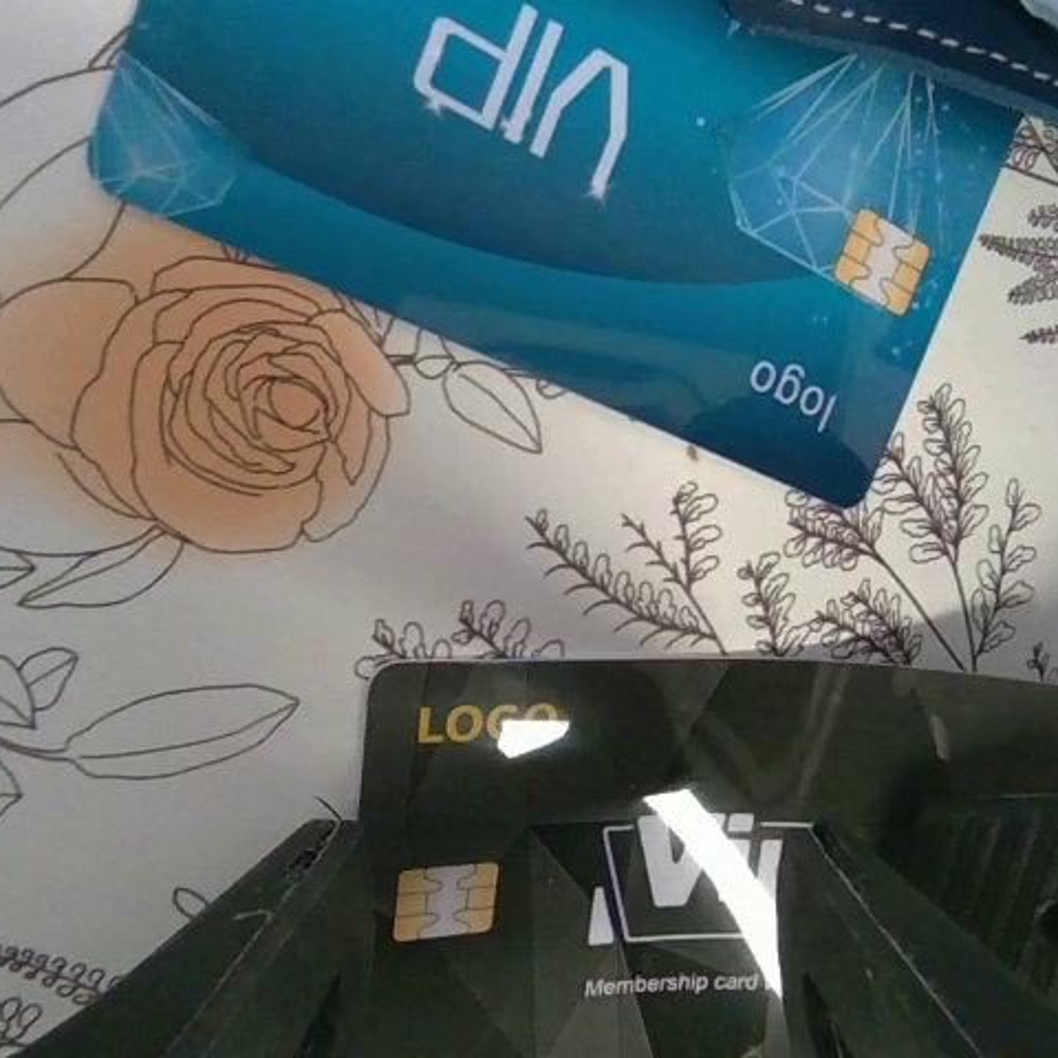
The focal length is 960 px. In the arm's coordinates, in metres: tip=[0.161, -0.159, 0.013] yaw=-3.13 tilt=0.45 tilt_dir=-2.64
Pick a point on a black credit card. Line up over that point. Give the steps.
Black credit card: at (726, 750)
Where the gripper would land: (544, 822)
Error right in the image ≈ 0.022 m
Error up in the image ≈ 0.005 m
Image right, in the arm's axes = (cos(yaw), sin(yaw)) = (cos(-3.13), sin(-3.13)) = (-1.000, -0.012)
Image up, in the arm's axes = (-sin(yaw), cos(yaw)) = (0.012, -1.000)
Move = error right · image right + error up · image up = 0.022 · (-1.000, -0.012) + 0.005 · (0.012, -1.000) = (-0.022, -0.005) m
Target = tip + move = (0.161, -0.159) + (-0.022, -0.005) = (0.139, -0.164) m
Distance to move = √((-0.022)² + (-0.005)²) = 0.023 m
Lined up to begin with (within 0.02 m)? 0.023 ≥ 0.02, so no
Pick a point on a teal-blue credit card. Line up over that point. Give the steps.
Teal-blue credit card: at (505, 199)
Where the gripper would land: (544, 822)
Error right in the image ≈ -0.002 m
Error up in the image ≈ 0.065 m
Image right, in the arm's axes = (cos(yaw), sin(yaw)) = (cos(-3.13), sin(-3.13)) = (-1.000, -0.012)
Image up, in the arm's axes = (-sin(yaw), cos(yaw)) = (0.012, -1.000)
Move = error right · image right + error up · image up = -0.002 · (-1.000, -0.012) + 0.065 · (0.012, -1.000) = (0.003, -0.065) m
Target = tip + move = (0.161, -0.159) + (0.003, -0.065) = (0.164, -0.224) m
Distance to move = √(0.003² + (-0.065)²) = 0.065 m
Lined up to begin with (within 0.02 m)? 0.065 ≥ 0.02, so no
